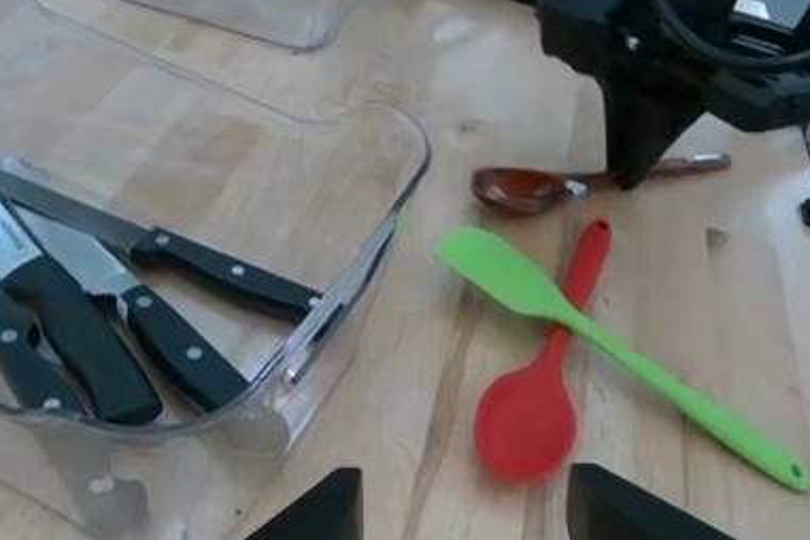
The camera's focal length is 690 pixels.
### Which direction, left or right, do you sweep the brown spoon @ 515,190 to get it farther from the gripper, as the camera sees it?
right

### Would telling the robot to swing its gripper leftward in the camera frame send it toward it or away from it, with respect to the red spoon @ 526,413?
away from it

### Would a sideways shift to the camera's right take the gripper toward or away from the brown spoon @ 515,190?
toward

